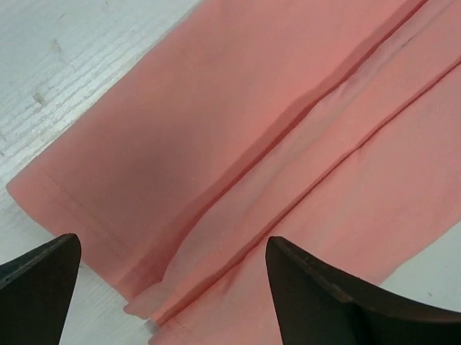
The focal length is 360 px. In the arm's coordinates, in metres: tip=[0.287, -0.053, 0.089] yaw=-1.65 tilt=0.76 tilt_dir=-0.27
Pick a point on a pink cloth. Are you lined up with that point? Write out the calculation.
Pink cloth: pixel (305, 112)
Spot straight below the gripper: (155, 213)
Gap right in the picture ≈ 0.094 m
Gap up in the picture ≈ 0.063 m
Picture right, in the arm's axes = (cos(yaw), sin(yaw)) = (cos(-1.65), sin(-1.65)) = (-0.079, -0.997)
Picture up, in the arm's axes = (-sin(yaw), cos(yaw)) = (0.997, -0.079)
Move = gap right * picture right + gap up * picture up = 0.094 * (-0.079, -0.997) + 0.063 * (0.997, -0.079) = (0.055, -0.099) m
Goal = tip + move = (0.287, -0.053) + (0.055, -0.099) = (0.342, -0.152) m
Length of the move = sqrt(0.055^2 + (-0.099)^2) = 0.113 m
Lined up (within 0.02 m)? 0.113 >= 0.02, so no
